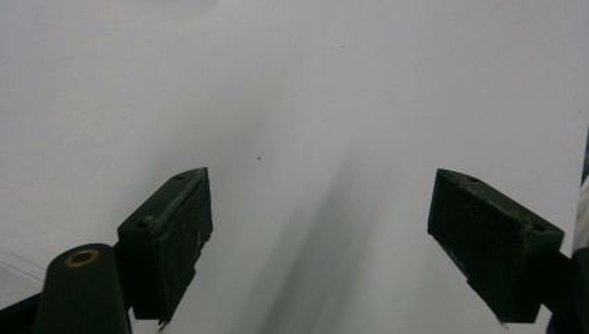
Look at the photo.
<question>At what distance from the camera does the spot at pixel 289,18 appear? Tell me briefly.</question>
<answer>That's 8.1 inches.</answer>
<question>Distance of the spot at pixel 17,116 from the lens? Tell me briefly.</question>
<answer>Somewhere near 6.7 inches.</answer>
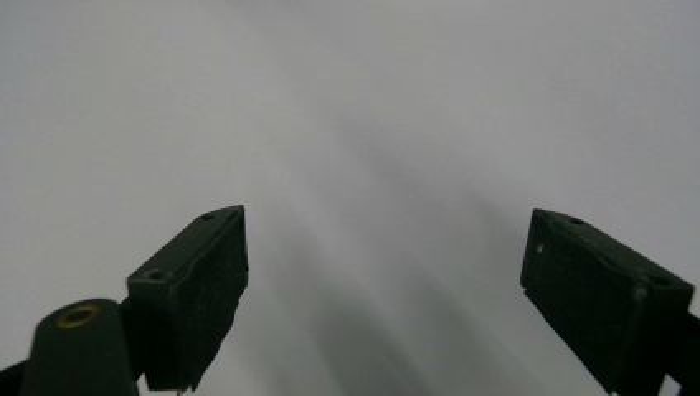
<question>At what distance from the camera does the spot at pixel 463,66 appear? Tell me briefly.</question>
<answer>That's 6.9 inches.</answer>
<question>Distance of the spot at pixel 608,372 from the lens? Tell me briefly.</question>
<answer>Somewhere near 2.8 inches.</answer>
